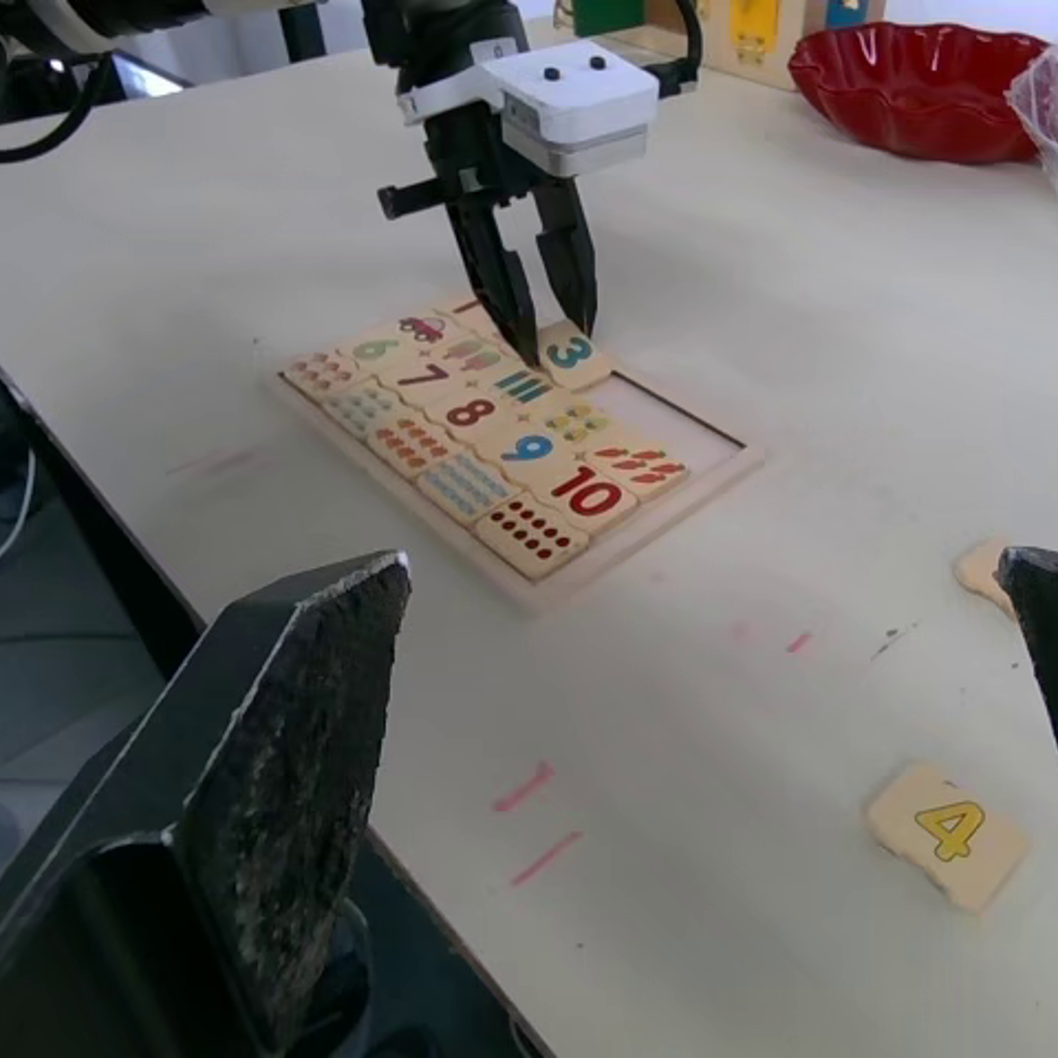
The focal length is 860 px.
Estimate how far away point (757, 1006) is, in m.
0.196
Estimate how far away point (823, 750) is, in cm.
24.7
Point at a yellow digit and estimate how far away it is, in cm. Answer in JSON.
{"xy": [959, 821], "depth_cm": 23.0}
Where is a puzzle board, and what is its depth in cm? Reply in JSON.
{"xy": [547, 472], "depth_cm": 33.5}
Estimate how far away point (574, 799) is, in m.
0.236
